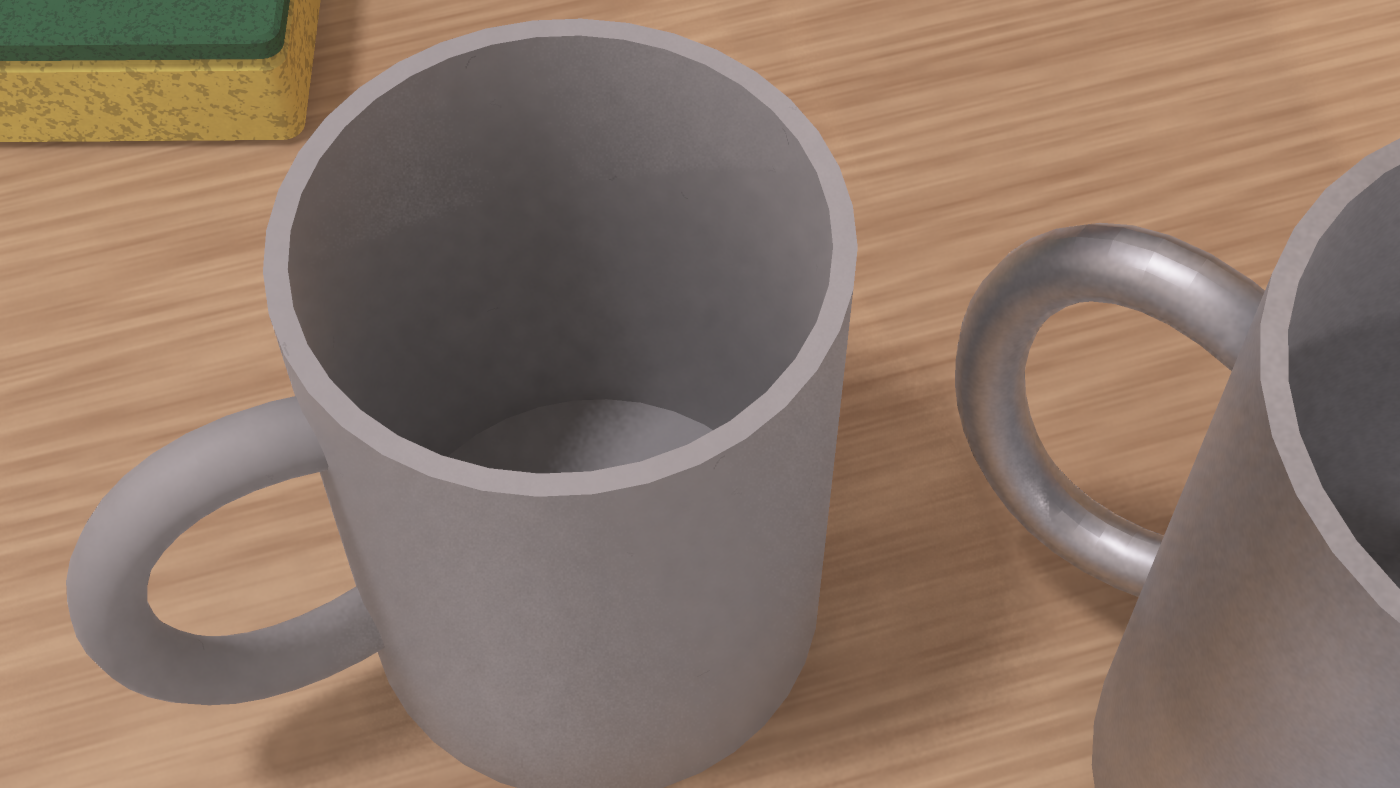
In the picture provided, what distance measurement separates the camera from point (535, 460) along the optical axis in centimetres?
33.1

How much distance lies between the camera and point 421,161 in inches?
10.72

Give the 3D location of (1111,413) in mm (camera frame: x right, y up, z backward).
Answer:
(70, -3, -341)

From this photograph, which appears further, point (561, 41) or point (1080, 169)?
point (1080, 169)

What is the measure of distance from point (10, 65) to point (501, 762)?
15.7 cm

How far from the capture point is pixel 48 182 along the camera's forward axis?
368mm

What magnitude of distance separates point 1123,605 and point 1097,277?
0.09m

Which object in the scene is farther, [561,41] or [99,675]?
[99,675]

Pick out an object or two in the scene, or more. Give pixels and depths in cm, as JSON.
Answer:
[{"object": "mug", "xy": [1253, 526], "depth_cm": 22.0}]

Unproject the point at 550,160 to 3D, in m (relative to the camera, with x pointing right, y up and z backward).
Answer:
(-0.021, 0.033, -0.284)

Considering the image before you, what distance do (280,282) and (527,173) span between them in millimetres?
54

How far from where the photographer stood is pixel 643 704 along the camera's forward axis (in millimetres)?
277

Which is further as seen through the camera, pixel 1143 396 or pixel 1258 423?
pixel 1143 396

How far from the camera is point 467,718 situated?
288 mm

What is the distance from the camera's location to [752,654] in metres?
0.28

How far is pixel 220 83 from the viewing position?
1.173 ft

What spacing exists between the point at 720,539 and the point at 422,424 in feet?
0.28

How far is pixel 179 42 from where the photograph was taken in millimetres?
349
